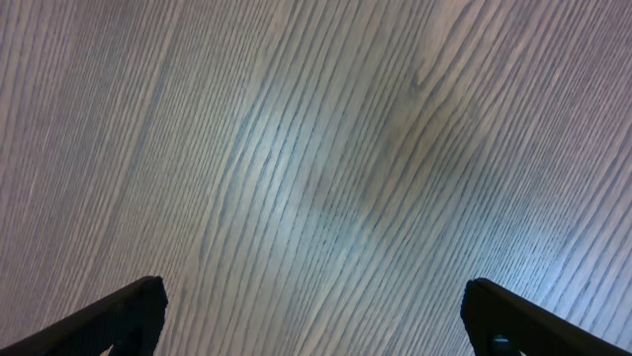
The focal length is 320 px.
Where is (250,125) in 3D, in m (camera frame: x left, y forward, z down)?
(0.056, 0.277, -0.046)

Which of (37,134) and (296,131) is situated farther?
(37,134)

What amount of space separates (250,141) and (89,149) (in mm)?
155

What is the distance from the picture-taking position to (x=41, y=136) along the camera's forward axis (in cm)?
29.8

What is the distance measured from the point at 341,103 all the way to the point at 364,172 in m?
0.061

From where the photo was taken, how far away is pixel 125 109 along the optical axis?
287 mm

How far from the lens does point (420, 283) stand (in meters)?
0.274

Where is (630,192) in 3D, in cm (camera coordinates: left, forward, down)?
(-24.6, 25.0, 1.1)

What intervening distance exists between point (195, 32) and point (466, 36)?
0.225m

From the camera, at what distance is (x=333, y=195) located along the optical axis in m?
0.275

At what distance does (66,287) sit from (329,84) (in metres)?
0.318

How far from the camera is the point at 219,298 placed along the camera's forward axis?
29.4 centimetres

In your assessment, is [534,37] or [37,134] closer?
[534,37]

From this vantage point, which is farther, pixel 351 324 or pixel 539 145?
pixel 351 324

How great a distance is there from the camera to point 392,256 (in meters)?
0.274

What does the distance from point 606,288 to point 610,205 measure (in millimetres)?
68

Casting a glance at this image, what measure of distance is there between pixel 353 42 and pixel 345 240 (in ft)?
0.546

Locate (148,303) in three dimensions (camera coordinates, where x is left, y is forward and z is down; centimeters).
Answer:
(4.5, 8.6, 3.4)

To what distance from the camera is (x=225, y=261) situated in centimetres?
29.0

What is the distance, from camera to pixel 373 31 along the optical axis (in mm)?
260

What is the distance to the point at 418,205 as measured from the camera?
0.879 ft
